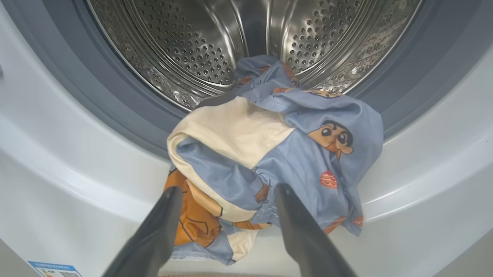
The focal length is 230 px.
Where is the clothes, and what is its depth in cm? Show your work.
Location: (293, 169)
Edges: (169, 155), (369, 167)
Span in the image = √((369 - 169)² + (167 - 155)²) = 200 px
Real span ≈ 15.8 cm
Distance = focal length · real span / span in the image = 230 · 15.8 / 200 = 18.2 cm
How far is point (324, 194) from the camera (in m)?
0.186
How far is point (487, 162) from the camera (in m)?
0.185
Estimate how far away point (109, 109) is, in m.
0.181
